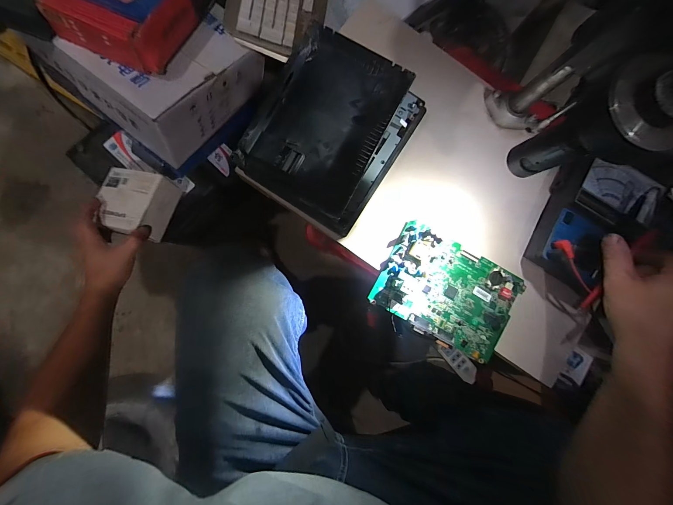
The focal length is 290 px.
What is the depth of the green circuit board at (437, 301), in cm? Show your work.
Opposite edges: (382, 262), (506, 324)
Actual size ≈ 17.5 cm
Size in the image = √((506 - 382)² + (324 - 262)²) = 139 px
Depth = focal length × actual size / size in the image = 290 × 17.5 / 139 = 36.5 cm
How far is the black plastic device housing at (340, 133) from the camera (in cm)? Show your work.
Opposite edges: (376, 52), (280, 203)
Actual size ≈ 21.1 cm
Size in the image = √((376 - 280)² + (203 - 52)²) = 179 px
Depth = focal length × actual size / size in the image = 290 × 21.1 / 179 = 34.2 cm
